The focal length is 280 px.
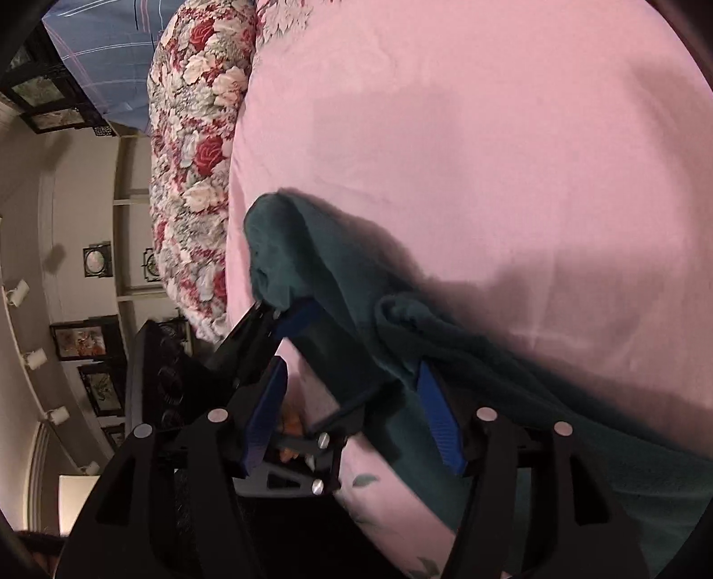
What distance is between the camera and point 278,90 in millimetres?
272

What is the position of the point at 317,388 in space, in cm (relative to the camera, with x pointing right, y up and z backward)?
(-3.4, -8.6, -22.7)

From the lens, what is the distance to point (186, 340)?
2.31 meters

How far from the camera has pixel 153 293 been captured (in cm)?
201.2

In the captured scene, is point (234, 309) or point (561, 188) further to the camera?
point (234, 309)

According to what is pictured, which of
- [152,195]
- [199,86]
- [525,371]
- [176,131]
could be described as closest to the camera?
[525,371]

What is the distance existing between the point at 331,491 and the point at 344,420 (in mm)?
44

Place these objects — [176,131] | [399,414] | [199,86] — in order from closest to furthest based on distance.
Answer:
[399,414] < [199,86] < [176,131]

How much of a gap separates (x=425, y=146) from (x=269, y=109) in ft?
0.90

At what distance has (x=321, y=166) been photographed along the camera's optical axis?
0.21m

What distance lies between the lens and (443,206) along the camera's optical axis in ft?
0.42

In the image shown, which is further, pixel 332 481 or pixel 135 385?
pixel 332 481

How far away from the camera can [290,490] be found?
124 mm

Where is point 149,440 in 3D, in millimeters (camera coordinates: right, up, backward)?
(-59, -43, -54)

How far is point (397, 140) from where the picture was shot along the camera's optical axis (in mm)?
145

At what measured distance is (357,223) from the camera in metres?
0.18

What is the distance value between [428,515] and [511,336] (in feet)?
0.42

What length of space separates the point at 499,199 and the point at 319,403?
0.678 feet

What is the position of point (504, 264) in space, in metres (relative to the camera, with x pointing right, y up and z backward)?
(0.063, 0.011, -0.105)

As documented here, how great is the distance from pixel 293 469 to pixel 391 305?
0.11m

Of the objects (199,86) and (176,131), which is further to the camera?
(176,131)

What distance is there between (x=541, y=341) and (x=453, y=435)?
2.25 inches

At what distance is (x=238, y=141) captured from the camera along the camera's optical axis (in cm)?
39.7
